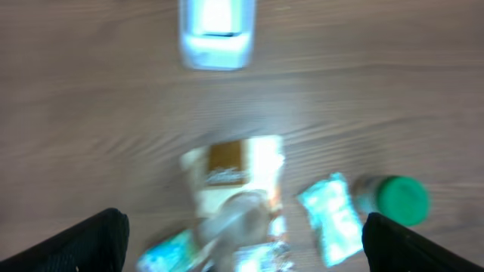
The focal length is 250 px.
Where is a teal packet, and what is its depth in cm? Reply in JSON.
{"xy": [336, 227], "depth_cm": 37.6}
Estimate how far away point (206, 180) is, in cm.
35.9
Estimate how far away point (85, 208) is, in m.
0.380
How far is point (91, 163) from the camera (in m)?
0.389
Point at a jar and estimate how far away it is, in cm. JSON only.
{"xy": [392, 196], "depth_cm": 33.0}
